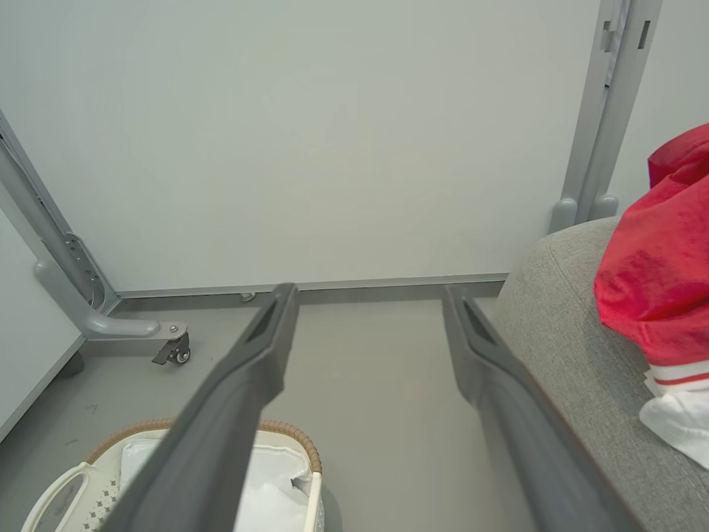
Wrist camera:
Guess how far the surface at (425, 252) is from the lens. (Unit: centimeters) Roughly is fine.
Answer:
~71 centimeters
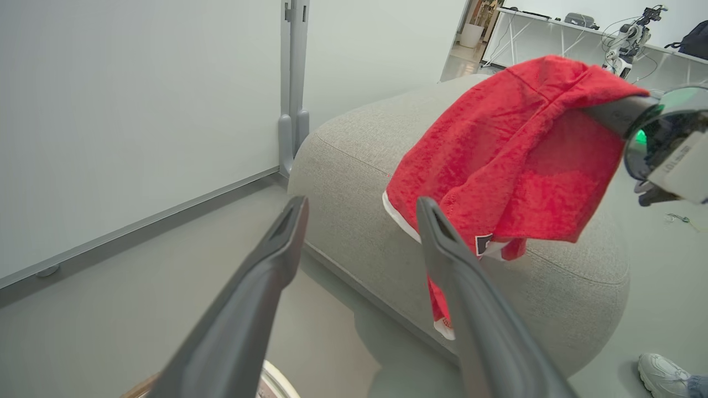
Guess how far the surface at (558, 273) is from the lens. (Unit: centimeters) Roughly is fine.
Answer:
~32 centimeters
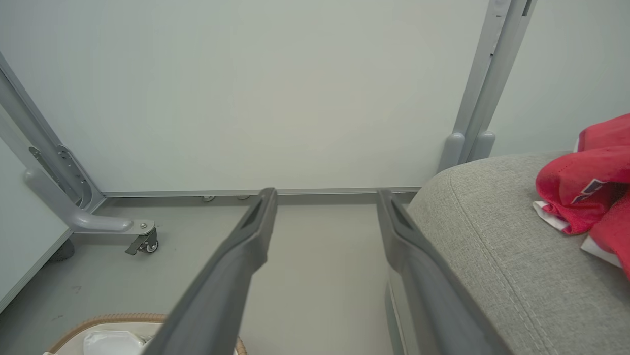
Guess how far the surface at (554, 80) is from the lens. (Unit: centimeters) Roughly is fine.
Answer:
~47 centimeters
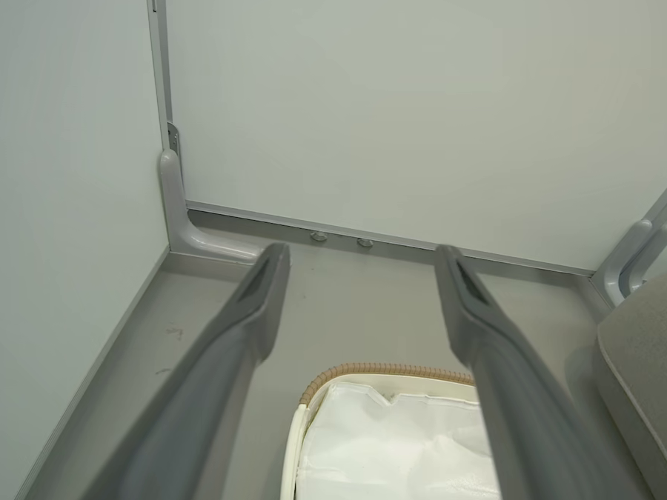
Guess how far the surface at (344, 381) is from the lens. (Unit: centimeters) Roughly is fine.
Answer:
~44 centimeters
